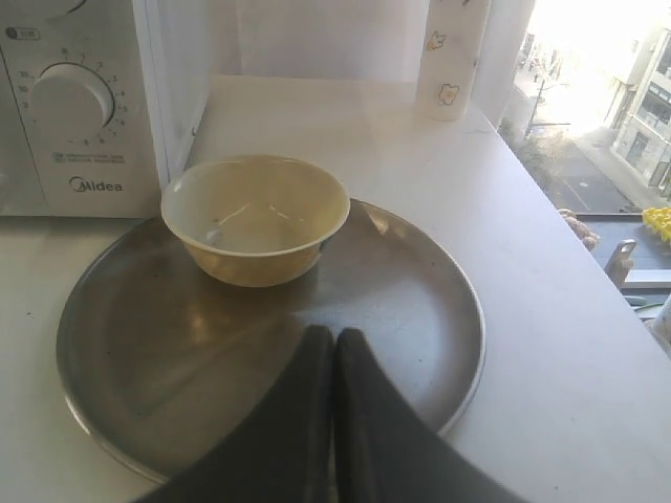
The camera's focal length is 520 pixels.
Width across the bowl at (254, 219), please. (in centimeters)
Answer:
12.2
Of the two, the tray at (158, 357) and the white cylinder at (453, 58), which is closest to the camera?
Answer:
tray
